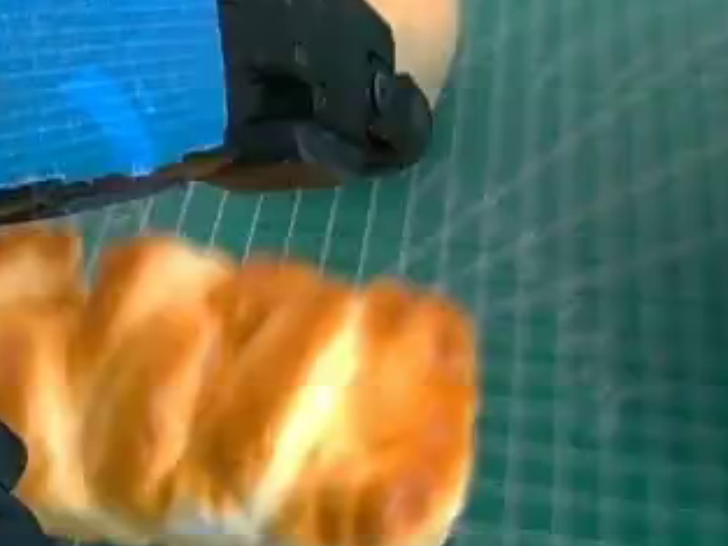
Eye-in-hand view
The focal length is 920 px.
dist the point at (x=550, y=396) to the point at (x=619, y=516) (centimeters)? 2.9 cm.
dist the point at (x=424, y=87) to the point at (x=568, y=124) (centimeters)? 4.9 cm.
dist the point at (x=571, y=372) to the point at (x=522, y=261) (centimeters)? 3.2 cm.
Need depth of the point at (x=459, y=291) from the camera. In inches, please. 8.7 in.
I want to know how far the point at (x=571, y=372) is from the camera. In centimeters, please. 20.9 cm.
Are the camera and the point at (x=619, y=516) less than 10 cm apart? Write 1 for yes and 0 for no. 0
